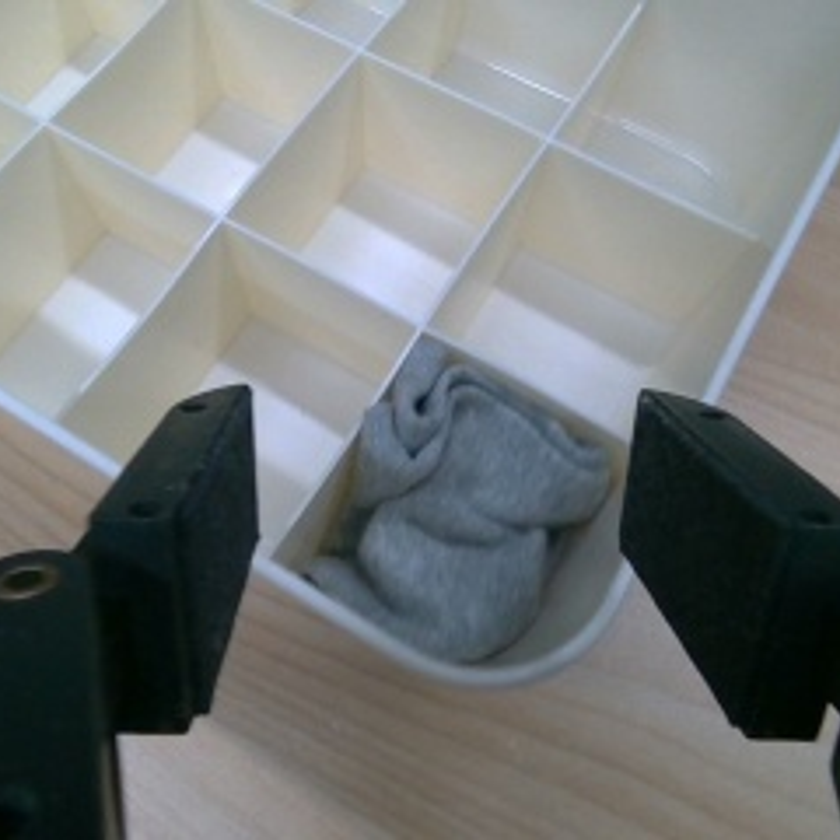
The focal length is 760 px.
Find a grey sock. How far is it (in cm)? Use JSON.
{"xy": [463, 509], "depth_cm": 17.7}
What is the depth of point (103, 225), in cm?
23.7
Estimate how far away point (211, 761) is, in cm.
18.9
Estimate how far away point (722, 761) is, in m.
0.187
